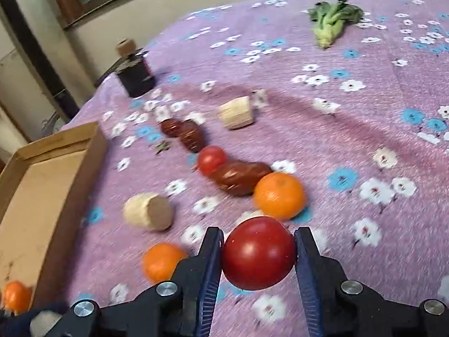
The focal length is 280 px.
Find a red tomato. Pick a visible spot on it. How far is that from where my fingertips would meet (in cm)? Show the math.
Where the fingertips would meet: pixel (258, 240), depth ~ 12.9 cm
Red tomato: pixel (259, 253), depth ~ 10.3 cm
Ahead = object depth - fingertip depth = 10.3 - 12.9 = -2.6 cm
Right of the fingertips ~ 0.0 cm
Down from the fingertips ~ -0.3 cm
Straight-line distance = sqrt(ahead**2 + right**2 + down**2) = sqrt((-2.6)**2 + 0.0**2 + (-0.3)**2) = 2.6 cm
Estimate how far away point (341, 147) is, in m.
0.24
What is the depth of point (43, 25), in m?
1.31
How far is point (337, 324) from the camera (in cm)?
6.7
